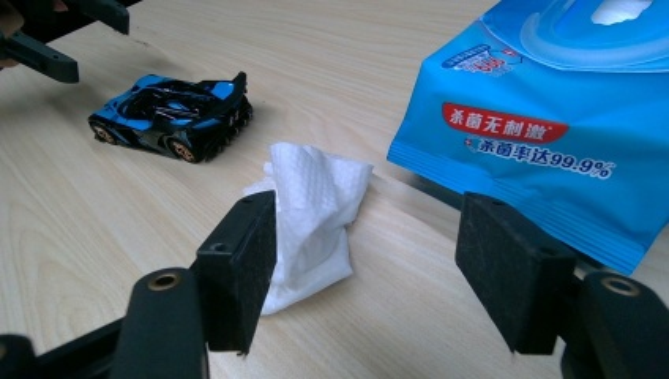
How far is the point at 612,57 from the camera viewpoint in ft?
0.462

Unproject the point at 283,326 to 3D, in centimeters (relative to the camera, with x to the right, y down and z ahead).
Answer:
(-2.2, 6.0, 15.1)

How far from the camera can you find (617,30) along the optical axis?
152mm

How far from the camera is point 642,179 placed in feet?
0.381

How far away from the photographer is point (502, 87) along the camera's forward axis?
0.471 ft

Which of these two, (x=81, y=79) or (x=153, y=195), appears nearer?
(x=153, y=195)

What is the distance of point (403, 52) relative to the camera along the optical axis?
29.0cm

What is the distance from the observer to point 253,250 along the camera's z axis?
78 mm

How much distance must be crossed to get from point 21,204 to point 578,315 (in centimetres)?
32.6

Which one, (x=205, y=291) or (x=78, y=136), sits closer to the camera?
(x=205, y=291)

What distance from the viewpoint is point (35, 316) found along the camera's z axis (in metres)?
0.178

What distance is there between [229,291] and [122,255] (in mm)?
164

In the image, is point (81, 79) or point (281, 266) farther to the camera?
point (81, 79)

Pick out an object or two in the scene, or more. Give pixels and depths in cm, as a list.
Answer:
- car (174, 116): 23.7 cm
- wipe (313, 213): 15.3 cm

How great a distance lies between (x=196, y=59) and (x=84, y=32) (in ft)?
0.897

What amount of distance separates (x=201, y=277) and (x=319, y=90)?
0.228m

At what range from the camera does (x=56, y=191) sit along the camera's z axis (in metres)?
0.248

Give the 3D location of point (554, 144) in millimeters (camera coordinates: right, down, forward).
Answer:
(85, -18, 130)
